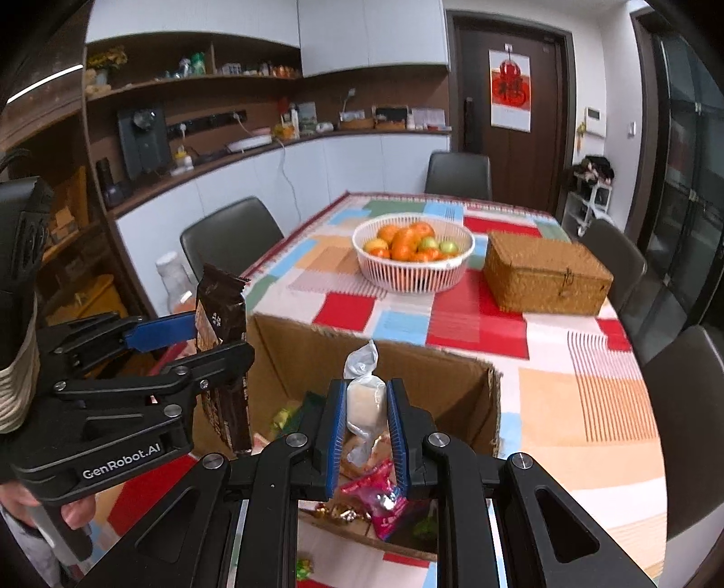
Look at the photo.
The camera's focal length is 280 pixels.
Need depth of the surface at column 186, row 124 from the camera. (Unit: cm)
103.2

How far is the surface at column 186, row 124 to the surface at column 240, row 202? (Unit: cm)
85.9

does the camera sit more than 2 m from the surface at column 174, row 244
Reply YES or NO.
NO

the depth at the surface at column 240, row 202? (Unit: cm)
86.4

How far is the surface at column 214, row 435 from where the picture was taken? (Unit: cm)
21.7

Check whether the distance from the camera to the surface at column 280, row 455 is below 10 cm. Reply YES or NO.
YES

